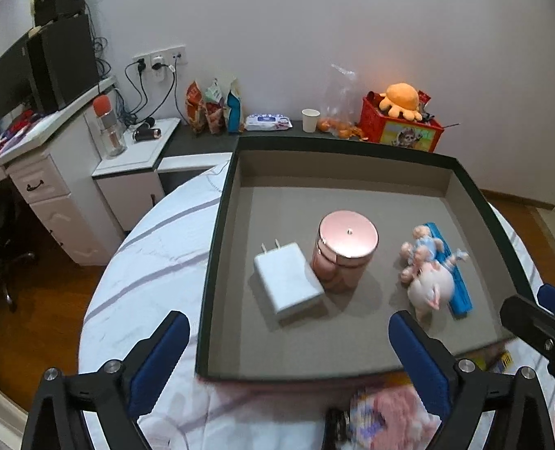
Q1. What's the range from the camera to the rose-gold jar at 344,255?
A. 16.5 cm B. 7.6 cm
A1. A

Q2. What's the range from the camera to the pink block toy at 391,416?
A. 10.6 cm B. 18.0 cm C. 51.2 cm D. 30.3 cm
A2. A

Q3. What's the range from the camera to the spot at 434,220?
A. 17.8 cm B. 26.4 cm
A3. B

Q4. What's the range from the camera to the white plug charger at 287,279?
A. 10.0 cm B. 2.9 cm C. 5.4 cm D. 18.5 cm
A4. D

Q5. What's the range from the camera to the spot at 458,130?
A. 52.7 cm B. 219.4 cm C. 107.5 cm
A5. C

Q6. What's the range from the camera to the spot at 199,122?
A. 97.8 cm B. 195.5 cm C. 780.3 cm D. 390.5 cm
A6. A

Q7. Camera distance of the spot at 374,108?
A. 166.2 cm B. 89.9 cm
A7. B

